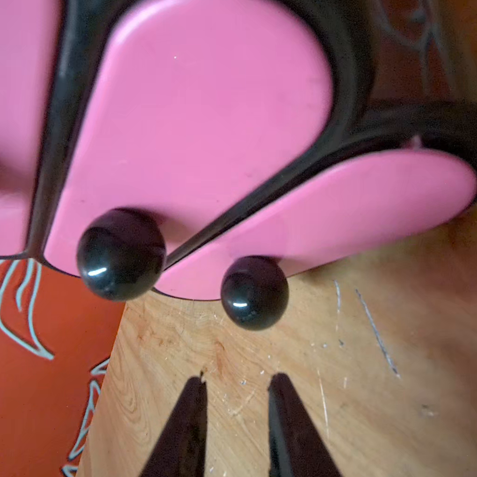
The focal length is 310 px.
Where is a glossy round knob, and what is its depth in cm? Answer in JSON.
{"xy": [122, 242], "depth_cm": 9.8}
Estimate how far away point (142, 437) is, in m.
0.277
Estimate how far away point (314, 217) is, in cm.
10.2
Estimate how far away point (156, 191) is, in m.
0.094
